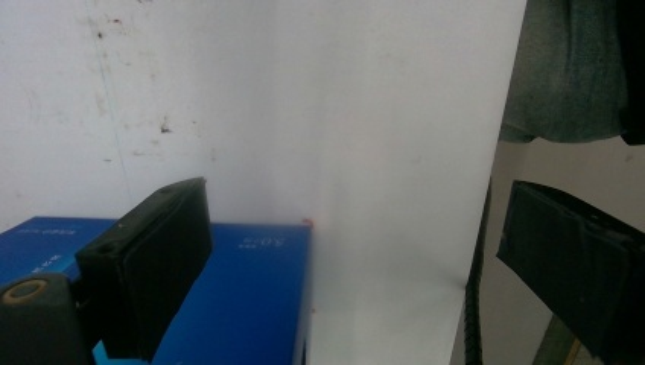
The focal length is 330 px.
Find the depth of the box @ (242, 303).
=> Roughly 192 millimeters.
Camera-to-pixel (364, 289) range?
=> Its depth is about 306 millimeters.
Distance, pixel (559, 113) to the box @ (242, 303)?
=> Somewhere around 372 millimeters.
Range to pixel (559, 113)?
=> About 354 millimeters.
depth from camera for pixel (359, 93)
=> It's about 243 millimeters away.
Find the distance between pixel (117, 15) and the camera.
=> About 228 millimeters.
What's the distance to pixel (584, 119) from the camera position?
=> The camera is 354 millimeters from pixel (584, 119).
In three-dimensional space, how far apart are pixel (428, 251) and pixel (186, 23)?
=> Looks like 262 millimeters.
